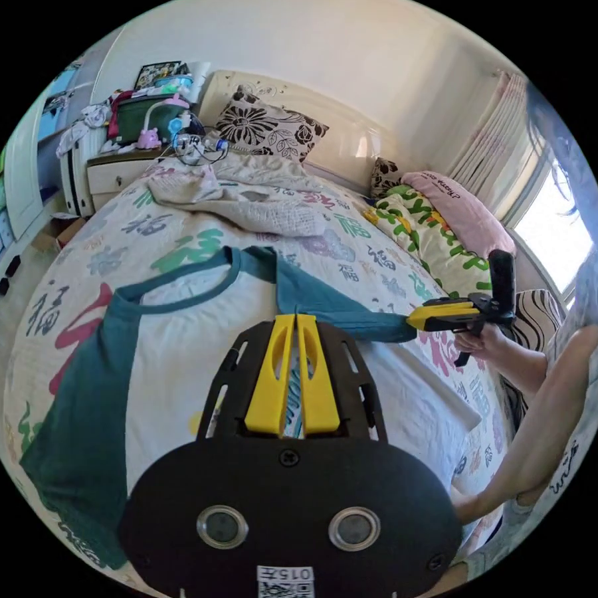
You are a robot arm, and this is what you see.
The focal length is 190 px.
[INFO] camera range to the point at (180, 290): 21.2 centimetres
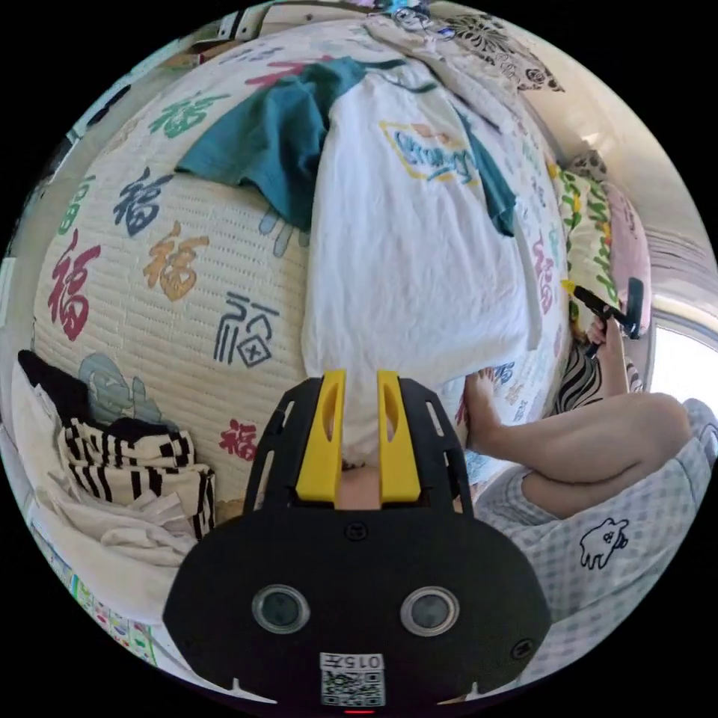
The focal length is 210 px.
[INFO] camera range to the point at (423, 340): 23.8 centimetres
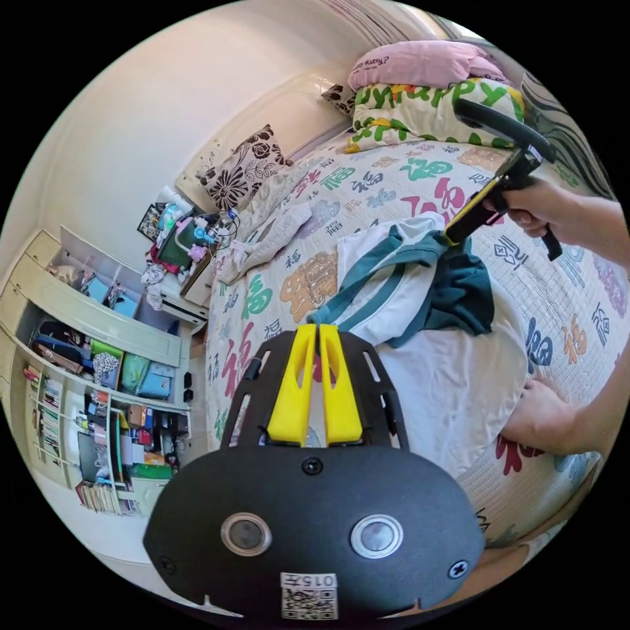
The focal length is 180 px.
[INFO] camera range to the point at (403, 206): 33.0 centimetres
